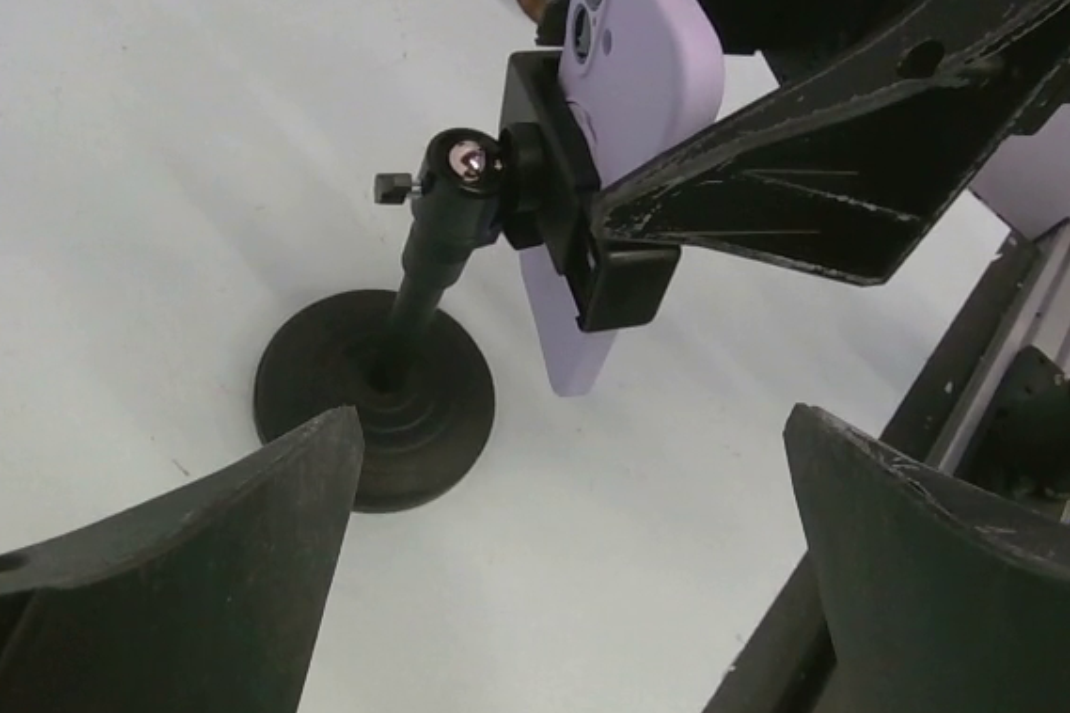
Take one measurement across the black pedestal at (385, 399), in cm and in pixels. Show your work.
Real span ≈ 11.1 cm
Edge pixels: (285, 325), (471, 463)
Apparent span = √((471 − 285)² + (463 − 325)²) = 232 px
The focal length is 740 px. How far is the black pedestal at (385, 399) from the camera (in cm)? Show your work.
Distance from the camera = focal length × real span ÷ apparent span = 740 × 11.1 ÷ 232 = 35.4 cm
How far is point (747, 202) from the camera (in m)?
0.19
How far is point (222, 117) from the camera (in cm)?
41.6
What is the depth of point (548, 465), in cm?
37.7
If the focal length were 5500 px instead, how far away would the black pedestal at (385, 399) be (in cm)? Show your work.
Distance from the camera = focal length × real span ÷ apparent span = 5500 × 11.1 ÷ 232 = 263.1 cm
